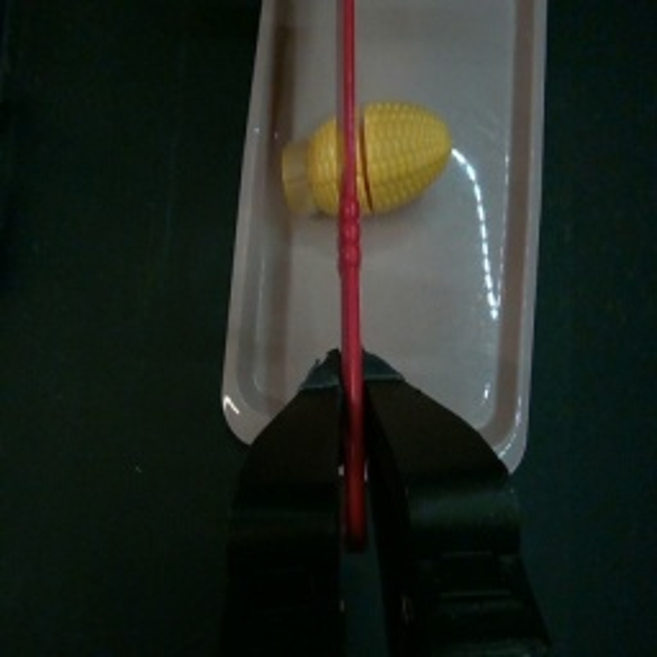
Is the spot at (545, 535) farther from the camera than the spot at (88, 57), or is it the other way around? spot at (88, 57)
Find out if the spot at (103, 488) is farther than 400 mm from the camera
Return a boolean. false
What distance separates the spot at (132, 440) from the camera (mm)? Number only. 197
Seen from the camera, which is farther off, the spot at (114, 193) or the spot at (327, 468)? spot at (114, 193)
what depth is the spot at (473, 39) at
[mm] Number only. 214
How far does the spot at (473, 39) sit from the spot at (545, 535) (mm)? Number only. 193
